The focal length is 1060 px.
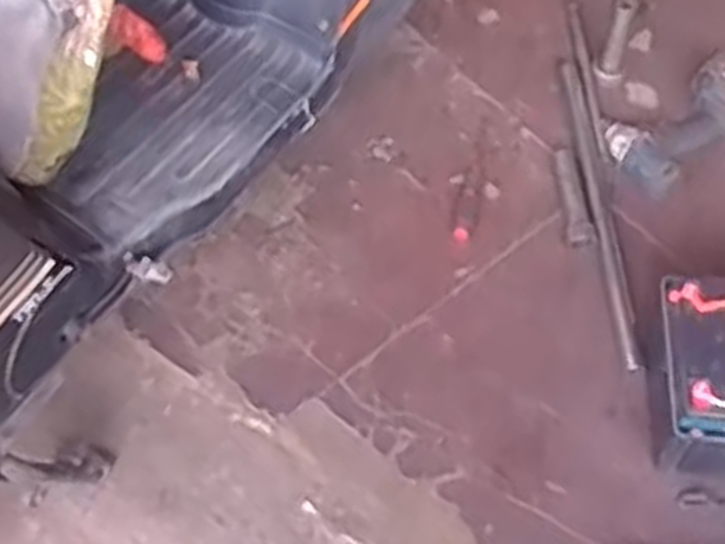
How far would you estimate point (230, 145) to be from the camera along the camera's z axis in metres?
1.226

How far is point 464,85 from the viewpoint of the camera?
1.697 metres

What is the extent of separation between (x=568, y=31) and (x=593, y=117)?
19.1cm

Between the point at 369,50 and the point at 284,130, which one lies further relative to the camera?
the point at 369,50

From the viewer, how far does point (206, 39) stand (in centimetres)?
131.0

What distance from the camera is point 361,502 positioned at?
136.4 cm

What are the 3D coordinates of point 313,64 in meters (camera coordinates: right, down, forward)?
(-0.059, -0.252, 1.275)

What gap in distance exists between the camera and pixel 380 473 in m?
1.375

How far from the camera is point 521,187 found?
62.24 inches

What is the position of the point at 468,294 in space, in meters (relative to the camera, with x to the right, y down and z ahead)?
(0.149, 0.029, 1.504)

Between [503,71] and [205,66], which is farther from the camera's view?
[503,71]

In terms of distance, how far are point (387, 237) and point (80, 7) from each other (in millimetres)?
613

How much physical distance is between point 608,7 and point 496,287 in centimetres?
56.2

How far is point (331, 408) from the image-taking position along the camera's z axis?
141.8cm

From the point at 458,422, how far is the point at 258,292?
34.1 centimetres

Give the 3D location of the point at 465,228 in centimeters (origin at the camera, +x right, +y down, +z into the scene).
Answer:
(15.0, -6.5, 154.7)

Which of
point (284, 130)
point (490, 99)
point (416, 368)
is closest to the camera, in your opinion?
point (284, 130)

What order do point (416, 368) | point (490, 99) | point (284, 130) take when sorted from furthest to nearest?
point (490, 99) > point (416, 368) > point (284, 130)

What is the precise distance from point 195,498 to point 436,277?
0.445 meters

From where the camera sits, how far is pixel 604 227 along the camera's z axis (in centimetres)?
153.4

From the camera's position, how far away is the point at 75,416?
146.5 cm

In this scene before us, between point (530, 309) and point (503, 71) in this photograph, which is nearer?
point (530, 309)

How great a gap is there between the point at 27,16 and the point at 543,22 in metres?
0.944
